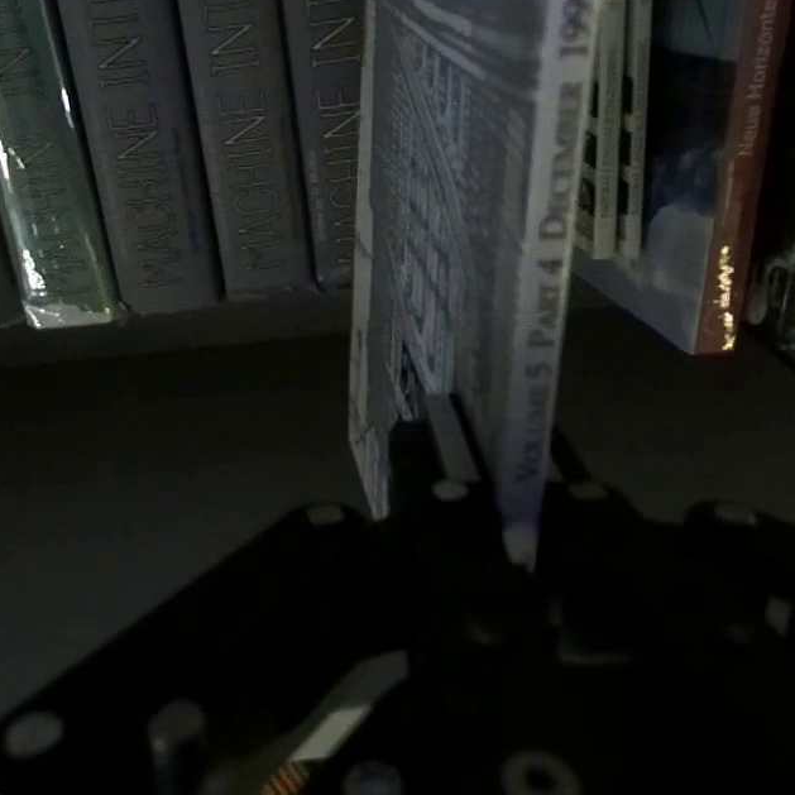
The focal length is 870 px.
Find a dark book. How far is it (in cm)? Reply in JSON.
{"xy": [238, 47], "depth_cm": 33.5}
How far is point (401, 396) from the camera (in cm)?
19.9
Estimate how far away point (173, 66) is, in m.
0.335
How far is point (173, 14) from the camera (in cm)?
33.0
